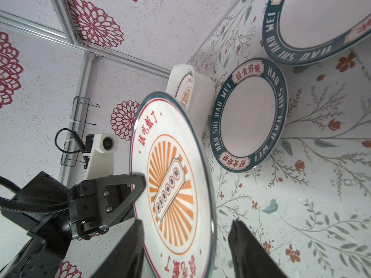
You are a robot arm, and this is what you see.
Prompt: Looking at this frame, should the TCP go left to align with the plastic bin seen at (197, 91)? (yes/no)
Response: No.

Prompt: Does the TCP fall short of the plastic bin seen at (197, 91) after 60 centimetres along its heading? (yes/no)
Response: No.

